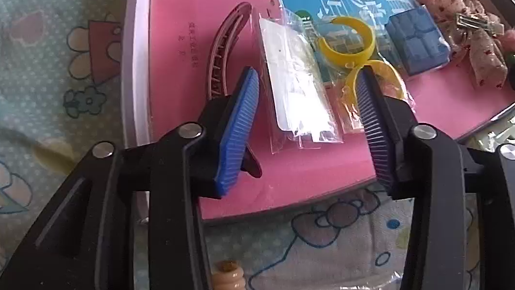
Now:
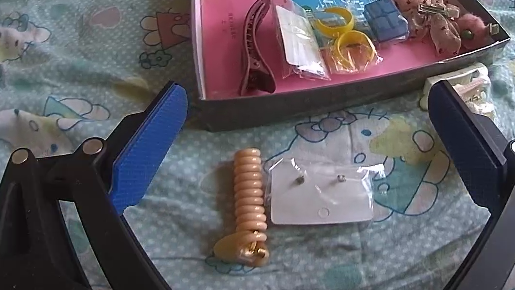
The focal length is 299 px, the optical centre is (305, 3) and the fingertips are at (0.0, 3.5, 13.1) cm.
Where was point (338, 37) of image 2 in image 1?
[353, 69]
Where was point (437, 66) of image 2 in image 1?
[493, 120]
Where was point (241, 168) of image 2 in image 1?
out of view
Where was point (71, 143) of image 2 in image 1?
out of view
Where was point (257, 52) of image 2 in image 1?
[226, 100]
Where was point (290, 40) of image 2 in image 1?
[282, 83]
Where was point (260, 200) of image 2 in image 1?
out of view
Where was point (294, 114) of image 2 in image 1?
[290, 206]
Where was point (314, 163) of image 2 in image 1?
[322, 280]
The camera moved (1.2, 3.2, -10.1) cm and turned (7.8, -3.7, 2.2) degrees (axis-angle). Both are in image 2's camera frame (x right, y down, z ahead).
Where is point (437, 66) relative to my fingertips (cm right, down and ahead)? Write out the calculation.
Match in image 1: (493, 120)
Lens distortion: too large to triangulate
Depth by eye ≈ 22.2 cm
Right of the camera ≈ 10.8 cm
Down from the camera ≈ 5.1 cm
Offset = (right, down, depth) - fingertips = (10.8, 5.1, 22.2) - (0.0, 3.5, 13.1) = (10.8, 1.6, 9.1) cm
Would closing now pinch that exact spot? no
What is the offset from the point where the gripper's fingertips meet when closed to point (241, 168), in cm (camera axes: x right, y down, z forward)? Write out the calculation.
Match in image 1: out of view, so can't triangulate
Depth by eye ≈ 15.9 cm
Right of the camera ≈ -3.9 cm
Down from the camera ≈ 10.1 cm
Offset = (right, down, depth) - fingertips = (-3.9, 10.1, 15.9) - (0.0, 3.5, 13.1) = (-3.9, 6.6, 2.8) cm
Would closing now pinch that exact spot? no
